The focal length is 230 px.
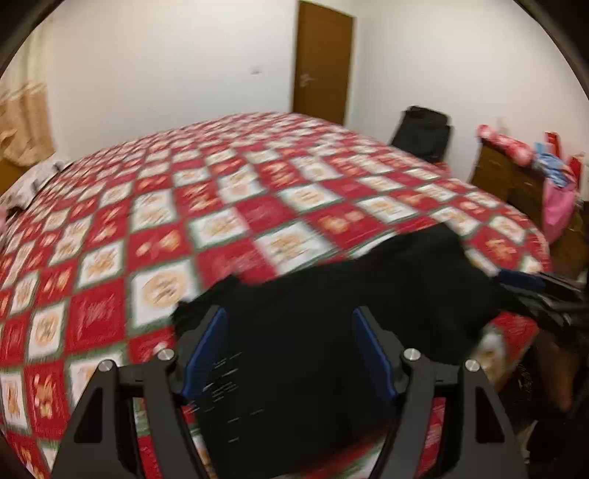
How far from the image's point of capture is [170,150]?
65.6 cm

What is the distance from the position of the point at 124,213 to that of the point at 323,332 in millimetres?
405

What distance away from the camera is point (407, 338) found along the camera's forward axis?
0.512 feet

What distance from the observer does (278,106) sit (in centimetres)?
214.5

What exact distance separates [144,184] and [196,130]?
68.8 centimetres

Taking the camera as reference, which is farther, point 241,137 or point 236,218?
point 241,137

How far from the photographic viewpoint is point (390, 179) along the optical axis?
485 millimetres

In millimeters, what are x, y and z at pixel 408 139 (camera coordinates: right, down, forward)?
(1243, -1144, 1851)

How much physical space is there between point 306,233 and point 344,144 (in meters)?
0.58

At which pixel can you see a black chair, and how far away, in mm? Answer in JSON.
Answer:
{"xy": [423, 133], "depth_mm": 1716}

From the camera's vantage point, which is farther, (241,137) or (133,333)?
(241,137)

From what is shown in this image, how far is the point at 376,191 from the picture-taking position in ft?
1.38

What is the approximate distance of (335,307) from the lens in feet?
0.60

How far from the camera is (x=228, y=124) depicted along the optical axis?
103.4cm

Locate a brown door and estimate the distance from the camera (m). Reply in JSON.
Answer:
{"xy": [324, 63], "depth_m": 1.964}

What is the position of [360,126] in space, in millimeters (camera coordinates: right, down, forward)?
(985, -1671, 2559)

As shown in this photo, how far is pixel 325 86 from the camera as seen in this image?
2.18 metres

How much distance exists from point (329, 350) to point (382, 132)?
287.9cm

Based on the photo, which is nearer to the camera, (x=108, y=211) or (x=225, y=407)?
(x=225, y=407)
